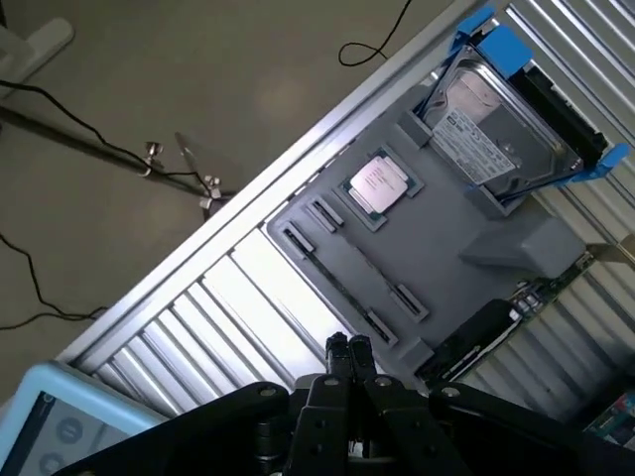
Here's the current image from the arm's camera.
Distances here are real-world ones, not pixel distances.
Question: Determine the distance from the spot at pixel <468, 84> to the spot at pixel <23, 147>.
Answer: Approx. 150.7 centimetres.

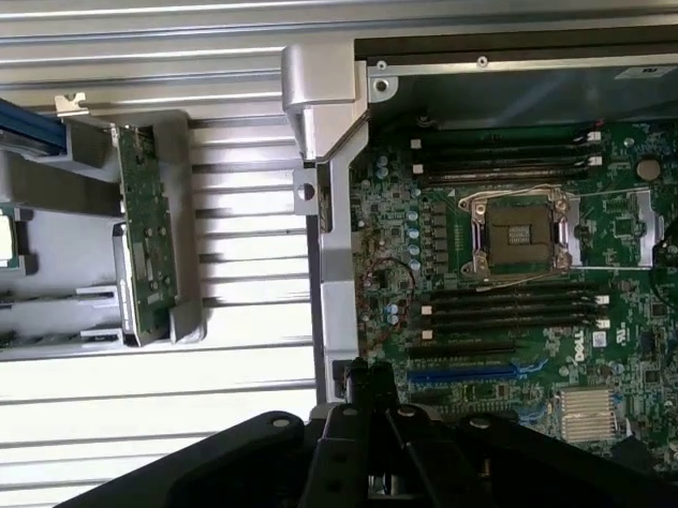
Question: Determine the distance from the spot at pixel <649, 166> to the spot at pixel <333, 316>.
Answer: Approx. 32.1 centimetres.

